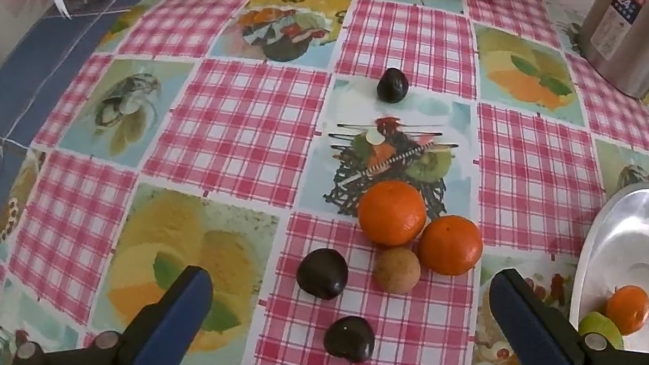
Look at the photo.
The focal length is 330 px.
Question: Quick check: width of the dark fruit @ <322, 272>? Reply in plain English.
Answer: I'd estimate 27 mm.

Question: Say the depth of the dark fruit @ <322, 272>. Reply in plain English.
Answer: I'd estimate 173 mm.

Question: Is it the green fruit @ <594, 321> or the plate that's farther from the camera? Reply in plain English.
Answer: The plate, it's more distant.

Question: How wide is the small tan fruit @ <397, 267>, so I know how far to open the claw? Reply in plain English.
Answer: Approximately 25 mm.

Question: Range to the small tan fruit @ <397, 267>? Reply in plain English.
Answer: I'd estimate 175 mm.

